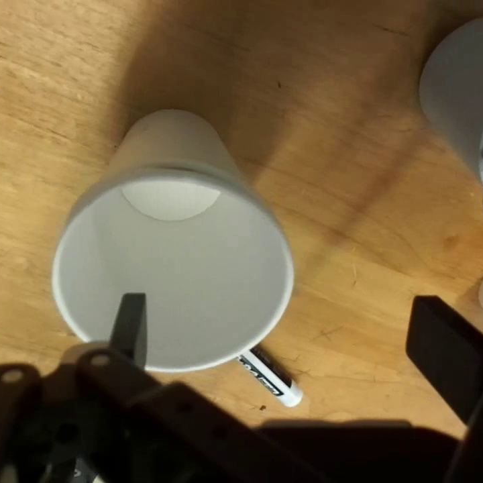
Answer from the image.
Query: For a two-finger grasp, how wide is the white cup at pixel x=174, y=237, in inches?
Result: Best guess: 3.3 inches.
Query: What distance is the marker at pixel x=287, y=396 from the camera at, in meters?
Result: Its depth is about 0.360 meters.
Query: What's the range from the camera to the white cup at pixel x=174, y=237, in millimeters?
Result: Close to 271 millimeters.
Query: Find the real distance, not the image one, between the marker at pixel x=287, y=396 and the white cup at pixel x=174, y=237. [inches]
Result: I'd say 6.6 inches.
